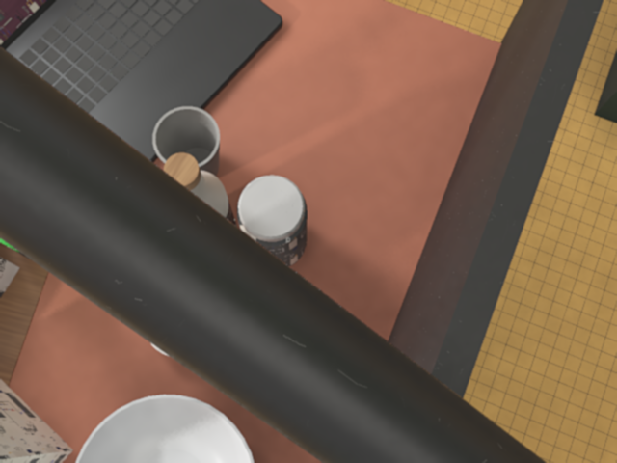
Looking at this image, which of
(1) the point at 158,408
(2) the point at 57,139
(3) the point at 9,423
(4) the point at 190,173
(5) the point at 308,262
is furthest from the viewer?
(5) the point at 308,262

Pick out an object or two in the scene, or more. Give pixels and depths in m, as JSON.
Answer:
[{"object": "jar", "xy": [275, 216], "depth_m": 0.745}, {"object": "cup", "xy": [189, 137], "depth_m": 0.887}]

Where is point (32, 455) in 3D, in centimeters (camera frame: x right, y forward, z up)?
(-25.1, 70.6, -20.3)

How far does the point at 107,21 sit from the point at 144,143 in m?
0.163

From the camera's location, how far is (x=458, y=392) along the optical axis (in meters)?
0.414

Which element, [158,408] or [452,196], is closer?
[452,196]

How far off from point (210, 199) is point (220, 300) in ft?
1.637

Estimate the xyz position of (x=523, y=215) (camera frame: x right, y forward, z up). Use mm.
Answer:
(120, 437, 9)

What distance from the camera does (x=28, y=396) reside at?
84.9cm

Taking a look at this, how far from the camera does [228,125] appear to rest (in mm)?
924

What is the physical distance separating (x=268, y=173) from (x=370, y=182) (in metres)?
0.120

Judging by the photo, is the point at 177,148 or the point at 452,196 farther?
the point at 177,148

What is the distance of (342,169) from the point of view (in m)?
0.912

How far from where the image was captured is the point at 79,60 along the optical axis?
92.7cm

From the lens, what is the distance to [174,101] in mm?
915

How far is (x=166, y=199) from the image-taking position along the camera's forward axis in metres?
0.238

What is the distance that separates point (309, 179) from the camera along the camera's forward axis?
909 millimetres

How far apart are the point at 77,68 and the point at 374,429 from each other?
778mm
